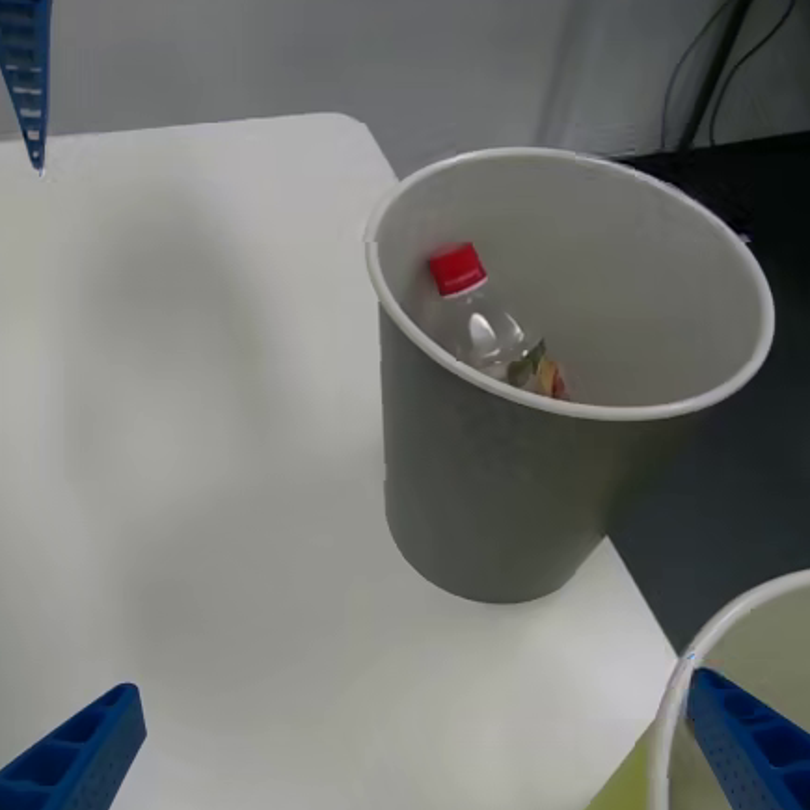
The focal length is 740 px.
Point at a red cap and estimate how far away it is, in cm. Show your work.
Pixel: (455, 267)
Endpoints: (435, 278), (477, 258)
Apparent size = √((477 − 435)² + (278 − 258)²) = 47 px
Real size ≈ 2.7 cm
Distance from the camera = focal length × real size ÷ apparent size = 740 × 2.7 ÷ 47 = 42.5 cm
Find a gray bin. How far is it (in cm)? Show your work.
Pixel: (641, 304)
Endpoints: (560, 151), (590, 552)
Apparent size = √((590 − 560)² + (552 − 151)²) = 402 px
Real size ≈ 24.2 cm
Distance from the camera = focal length × real size ÷ apparent size = 740 × 24.2 ÷ 402 = 44.5 cm
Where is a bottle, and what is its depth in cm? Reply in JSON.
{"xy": [468, 317], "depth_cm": 43.7}
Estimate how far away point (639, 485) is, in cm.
39.0
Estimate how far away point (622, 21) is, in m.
1.899
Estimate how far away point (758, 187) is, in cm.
232.3
